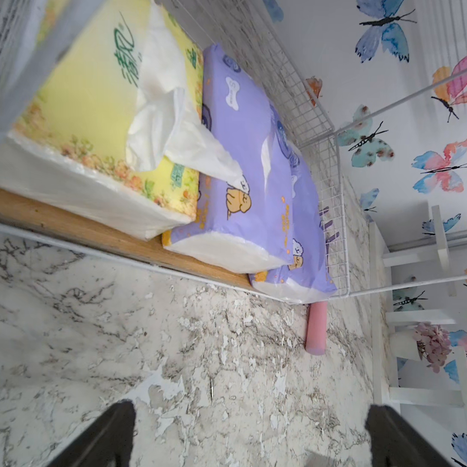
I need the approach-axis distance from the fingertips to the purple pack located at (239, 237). 10.7 cm
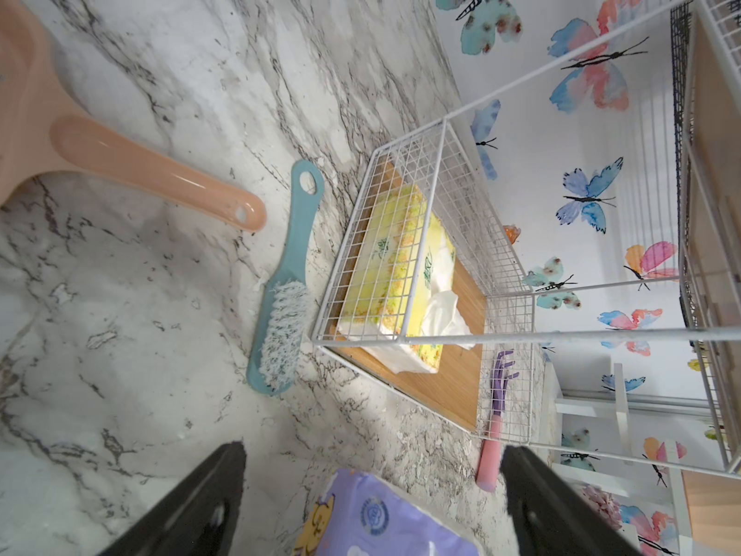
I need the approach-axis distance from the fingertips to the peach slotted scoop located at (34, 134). 6.9 cm
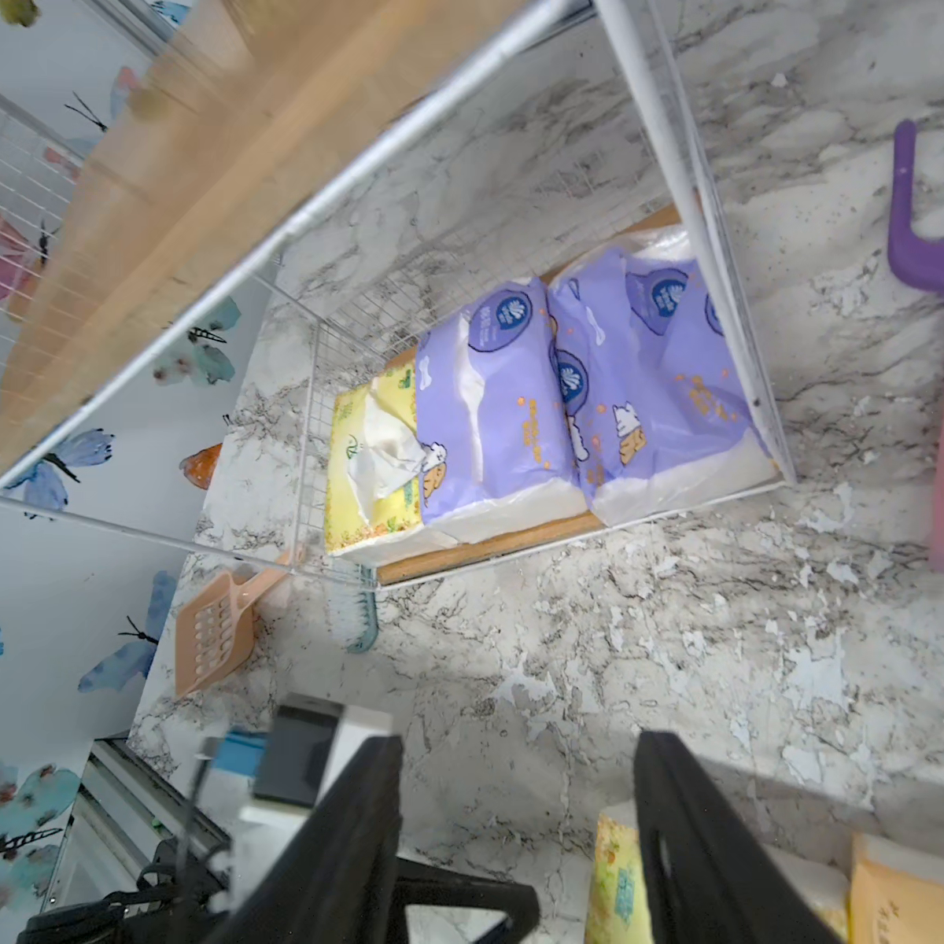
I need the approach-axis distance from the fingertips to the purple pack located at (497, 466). 20.0 cm
